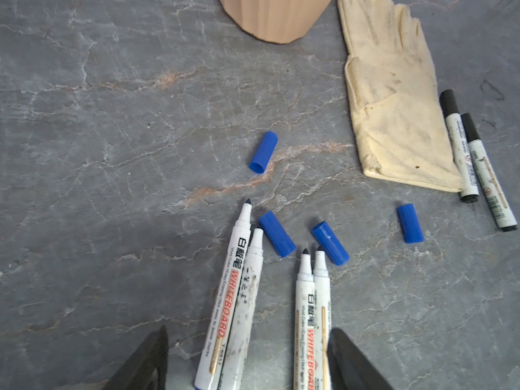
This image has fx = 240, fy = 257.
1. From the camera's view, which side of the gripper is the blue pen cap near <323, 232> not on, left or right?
Left.
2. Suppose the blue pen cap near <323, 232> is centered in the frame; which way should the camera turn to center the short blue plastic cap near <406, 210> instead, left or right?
Right.
